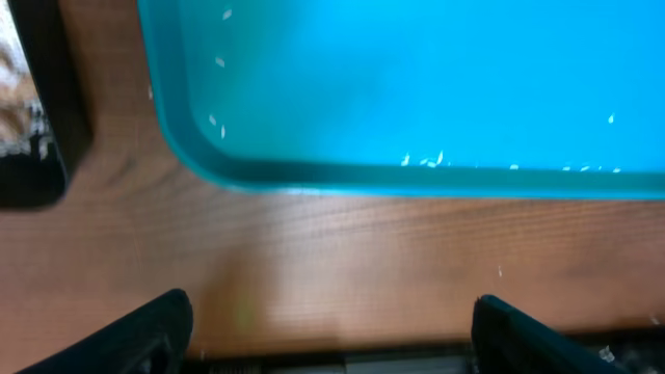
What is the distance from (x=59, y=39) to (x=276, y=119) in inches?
4.32

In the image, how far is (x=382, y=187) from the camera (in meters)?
0.219

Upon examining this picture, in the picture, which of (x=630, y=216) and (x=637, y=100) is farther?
(x=630, y=216)

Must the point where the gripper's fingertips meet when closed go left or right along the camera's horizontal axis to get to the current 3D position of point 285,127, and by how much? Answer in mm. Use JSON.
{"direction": "left", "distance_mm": 28}

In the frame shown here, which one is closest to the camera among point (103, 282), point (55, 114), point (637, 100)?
point (55, 114)

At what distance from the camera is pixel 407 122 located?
21.1 centimetres

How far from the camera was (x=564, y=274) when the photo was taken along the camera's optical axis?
1.034ft

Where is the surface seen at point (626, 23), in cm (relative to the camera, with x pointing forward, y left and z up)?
(19.5, -17.1, 9.6)

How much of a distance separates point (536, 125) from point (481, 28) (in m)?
0.080

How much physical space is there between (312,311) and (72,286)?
0.617 feet

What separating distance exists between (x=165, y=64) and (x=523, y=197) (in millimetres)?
258

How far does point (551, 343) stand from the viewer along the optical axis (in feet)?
0.214

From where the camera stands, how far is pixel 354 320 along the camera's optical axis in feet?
1.029

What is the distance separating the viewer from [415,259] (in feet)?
0.920

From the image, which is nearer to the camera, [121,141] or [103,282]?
[121,141]

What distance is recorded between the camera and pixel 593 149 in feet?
0.785

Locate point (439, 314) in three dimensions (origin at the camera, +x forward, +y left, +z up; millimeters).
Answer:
(324, -102, -122)

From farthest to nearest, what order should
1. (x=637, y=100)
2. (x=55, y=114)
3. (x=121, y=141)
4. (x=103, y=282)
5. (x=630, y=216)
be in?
(x=630, y=216) > (x=103, y=282) > (x=637, y=100) > (x=121, y=141) > (x=55, y=114)

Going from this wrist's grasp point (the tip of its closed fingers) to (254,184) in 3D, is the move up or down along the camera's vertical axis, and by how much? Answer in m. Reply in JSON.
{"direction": "up", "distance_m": 0.036}

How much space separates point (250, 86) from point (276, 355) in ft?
0.808

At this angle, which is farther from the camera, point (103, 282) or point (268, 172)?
point (103, 282)

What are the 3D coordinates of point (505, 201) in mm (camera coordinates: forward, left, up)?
(259, -132, -10)

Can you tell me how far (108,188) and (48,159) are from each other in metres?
0.034

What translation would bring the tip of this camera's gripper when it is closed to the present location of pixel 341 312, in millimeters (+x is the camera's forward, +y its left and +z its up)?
(210, -8, -79)

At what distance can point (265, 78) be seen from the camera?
0.187 meters

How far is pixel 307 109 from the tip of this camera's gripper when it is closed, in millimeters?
132

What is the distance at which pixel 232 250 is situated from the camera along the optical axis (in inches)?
9.96
